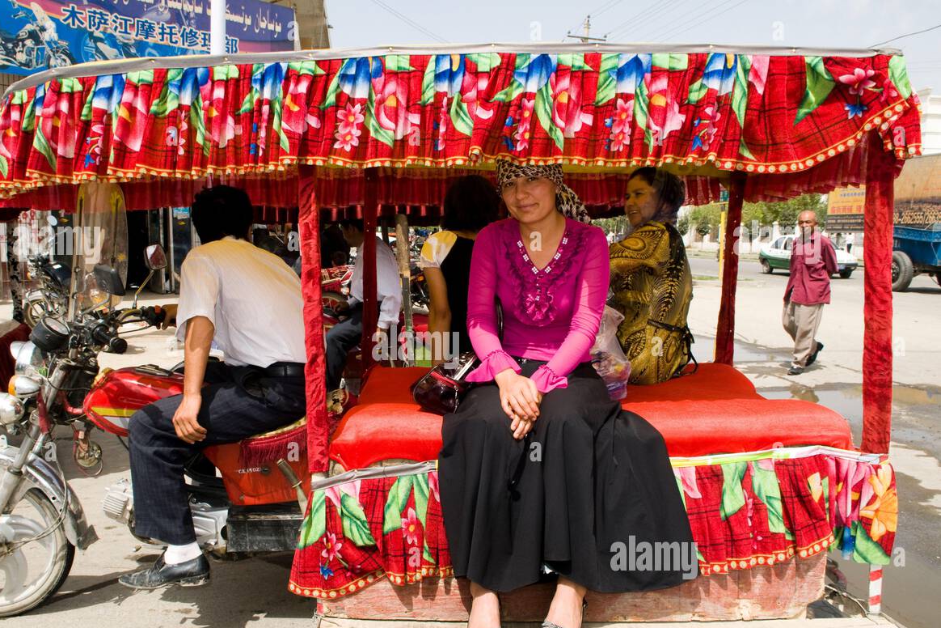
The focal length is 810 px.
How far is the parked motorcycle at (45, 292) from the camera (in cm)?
375.4
